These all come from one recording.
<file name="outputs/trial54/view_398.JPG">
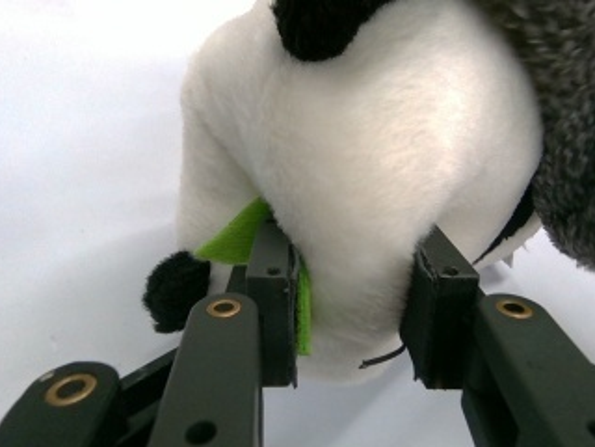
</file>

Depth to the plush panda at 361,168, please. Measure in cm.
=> 7.8 cm.
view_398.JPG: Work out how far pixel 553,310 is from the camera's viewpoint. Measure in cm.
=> 30.8 cm.
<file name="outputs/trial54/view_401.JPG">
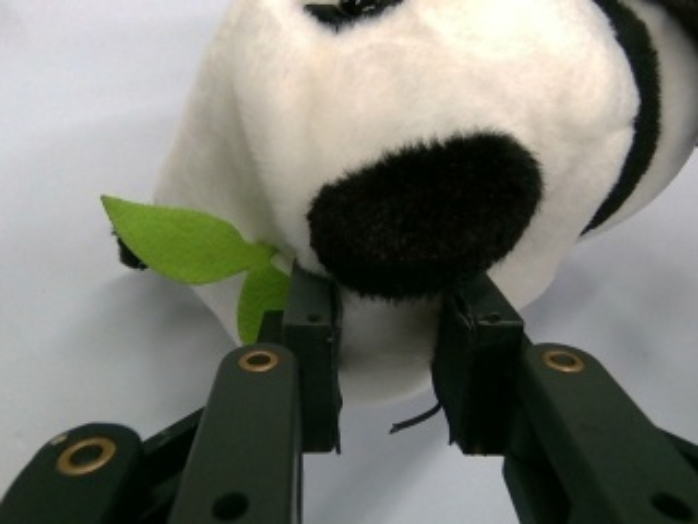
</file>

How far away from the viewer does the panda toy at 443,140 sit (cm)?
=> 9.5 cm.
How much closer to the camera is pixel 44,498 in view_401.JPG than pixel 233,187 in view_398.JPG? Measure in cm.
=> 6.0 cm.
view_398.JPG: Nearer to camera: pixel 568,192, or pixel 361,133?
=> Pixel 361,133.
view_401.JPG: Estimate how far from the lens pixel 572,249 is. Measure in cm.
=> 28.1 cm.
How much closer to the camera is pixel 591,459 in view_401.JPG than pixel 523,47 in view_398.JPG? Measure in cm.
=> 4.9 cm.
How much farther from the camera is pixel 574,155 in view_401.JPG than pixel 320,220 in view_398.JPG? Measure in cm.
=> 2.7 cm.
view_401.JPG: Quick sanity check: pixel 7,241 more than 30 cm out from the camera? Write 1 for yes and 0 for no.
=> 0
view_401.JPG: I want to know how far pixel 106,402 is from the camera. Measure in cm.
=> 14.6 cm.
